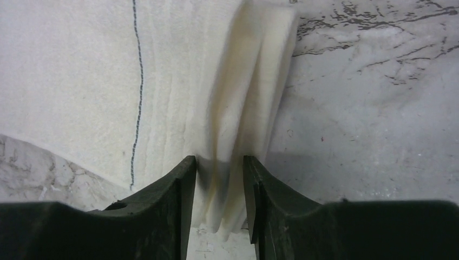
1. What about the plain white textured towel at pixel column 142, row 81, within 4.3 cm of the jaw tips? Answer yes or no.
No.
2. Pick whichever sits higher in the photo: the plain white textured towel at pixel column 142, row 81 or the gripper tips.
The plain white textured towel at pixel column 142, row 81.
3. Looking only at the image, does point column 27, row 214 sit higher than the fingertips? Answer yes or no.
No.
